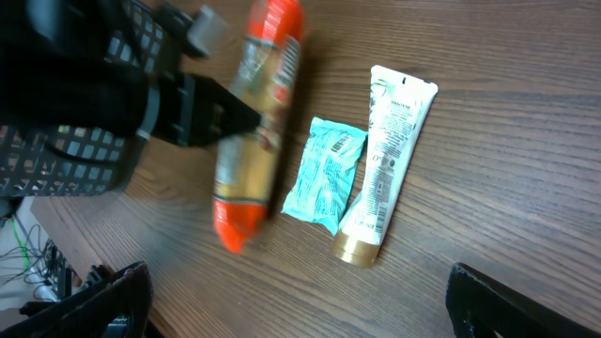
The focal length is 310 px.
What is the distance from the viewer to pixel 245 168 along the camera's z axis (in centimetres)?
35.7

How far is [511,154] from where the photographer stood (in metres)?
0.292

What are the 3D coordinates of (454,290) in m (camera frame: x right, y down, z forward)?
(0.047, 0.037, 0.091)

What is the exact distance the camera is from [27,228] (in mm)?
2111

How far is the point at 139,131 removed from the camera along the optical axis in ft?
0.880

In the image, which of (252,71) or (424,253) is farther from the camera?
(252,71)

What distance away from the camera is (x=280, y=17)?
331mm

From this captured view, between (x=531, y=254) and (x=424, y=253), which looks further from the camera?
(x=424, y=253)

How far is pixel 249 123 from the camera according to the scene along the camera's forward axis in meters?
0.340

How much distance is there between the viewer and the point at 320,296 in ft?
1.170

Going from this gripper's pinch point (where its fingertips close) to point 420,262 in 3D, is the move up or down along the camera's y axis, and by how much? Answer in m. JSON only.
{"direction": "down", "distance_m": 0.063}

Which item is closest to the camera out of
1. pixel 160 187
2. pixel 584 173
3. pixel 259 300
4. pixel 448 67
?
pixel 584 173

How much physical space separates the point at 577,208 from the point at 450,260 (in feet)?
0.371

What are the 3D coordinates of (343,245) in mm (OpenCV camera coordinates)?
(47, 80, 312)

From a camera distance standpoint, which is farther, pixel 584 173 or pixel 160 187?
pixel 160 187

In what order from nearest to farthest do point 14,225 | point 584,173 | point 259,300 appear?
point 584,173
point 259,300
point 14,225

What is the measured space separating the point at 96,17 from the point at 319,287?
0.337m

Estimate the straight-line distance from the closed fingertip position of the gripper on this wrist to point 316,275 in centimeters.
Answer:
28.7

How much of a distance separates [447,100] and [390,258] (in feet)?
0.599

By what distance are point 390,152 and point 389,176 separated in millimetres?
24

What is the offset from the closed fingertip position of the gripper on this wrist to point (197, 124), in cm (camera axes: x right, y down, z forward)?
(-9.4, -7.6, 19.1)

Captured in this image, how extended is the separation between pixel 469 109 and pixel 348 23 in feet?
0.659

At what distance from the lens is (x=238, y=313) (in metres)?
0.409

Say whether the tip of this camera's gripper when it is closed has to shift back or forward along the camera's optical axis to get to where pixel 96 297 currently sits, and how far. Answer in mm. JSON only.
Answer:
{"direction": "back", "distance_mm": 24}

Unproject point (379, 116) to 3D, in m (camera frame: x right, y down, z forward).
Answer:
(0.085, -0.052, 0.314)

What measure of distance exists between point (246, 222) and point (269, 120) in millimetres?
124

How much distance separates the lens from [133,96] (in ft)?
0.825
